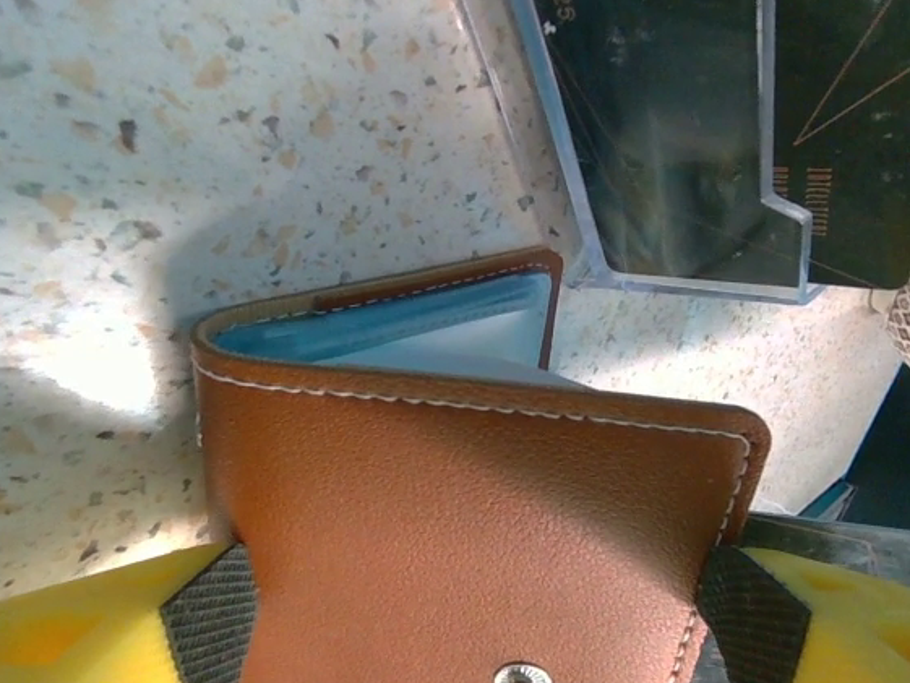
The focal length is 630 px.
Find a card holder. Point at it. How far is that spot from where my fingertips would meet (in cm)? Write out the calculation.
Where the fingertips would meet: at (483, 578), depth ≈ 9.3 cm
Card holder: at (451, 513), depth ≈ 8.6 cm
Forward = object depth - fingertip depth = 8.6 - 9.3 = -0.7 cm
Right of the fingertips ≈ -0.4 cm
Down from the fingertips ≈ -1.2 cm
Straight-line distance = √(forward² + right² + down²) = √((-0.7)² + (-0.4)² + (-1.2)²) = 1.4 cm
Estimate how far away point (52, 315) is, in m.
0.08
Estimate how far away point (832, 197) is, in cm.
9.9
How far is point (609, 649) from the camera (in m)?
0.10
